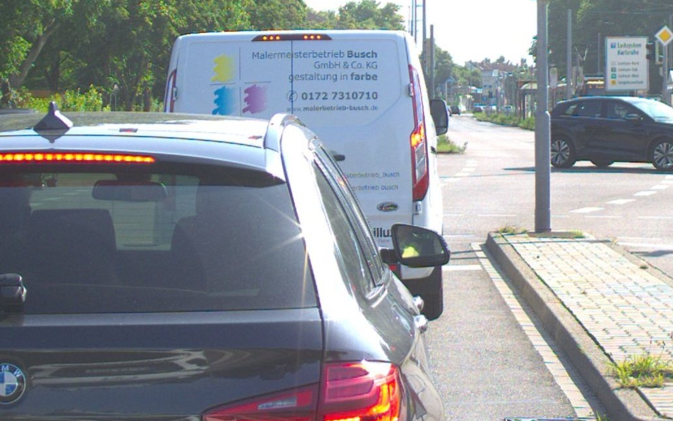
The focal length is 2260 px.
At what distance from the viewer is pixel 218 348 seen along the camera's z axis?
15.1ft

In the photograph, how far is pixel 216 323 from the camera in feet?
15.6

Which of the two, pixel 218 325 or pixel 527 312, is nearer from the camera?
pixel 218 325

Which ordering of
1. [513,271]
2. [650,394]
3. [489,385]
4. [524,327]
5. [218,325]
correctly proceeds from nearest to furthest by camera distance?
[218,325], [650,394], [489,385], [524,327], [513,271]

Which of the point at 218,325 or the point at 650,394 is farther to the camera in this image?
the point at 650,394

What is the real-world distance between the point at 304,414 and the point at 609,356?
7867 mm

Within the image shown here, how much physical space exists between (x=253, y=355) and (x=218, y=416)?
5.5 inches

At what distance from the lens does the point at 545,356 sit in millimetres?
13213

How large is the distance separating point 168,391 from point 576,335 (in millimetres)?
9581

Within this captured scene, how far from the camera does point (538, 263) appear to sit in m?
19.1

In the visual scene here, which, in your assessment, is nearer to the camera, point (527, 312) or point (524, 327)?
point (524, 327)

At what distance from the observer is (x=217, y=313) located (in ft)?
15.1

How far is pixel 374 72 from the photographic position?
14.7 m

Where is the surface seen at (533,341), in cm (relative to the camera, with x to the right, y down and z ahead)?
(123, 81, 1411)

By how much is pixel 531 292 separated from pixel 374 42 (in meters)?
3.50

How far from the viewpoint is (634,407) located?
1049 centimetres

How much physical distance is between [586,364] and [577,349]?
769 millimetres

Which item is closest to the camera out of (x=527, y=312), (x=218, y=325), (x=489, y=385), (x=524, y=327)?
(x=218, y=325)

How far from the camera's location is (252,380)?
459cm

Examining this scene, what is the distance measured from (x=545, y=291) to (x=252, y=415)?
12513 mm

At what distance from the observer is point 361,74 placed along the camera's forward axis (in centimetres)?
1472

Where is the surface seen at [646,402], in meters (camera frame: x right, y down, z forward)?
(1.41, 0.86, 10.26)

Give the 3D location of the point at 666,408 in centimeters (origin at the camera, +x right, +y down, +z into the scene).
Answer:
(151, 89, 1030)
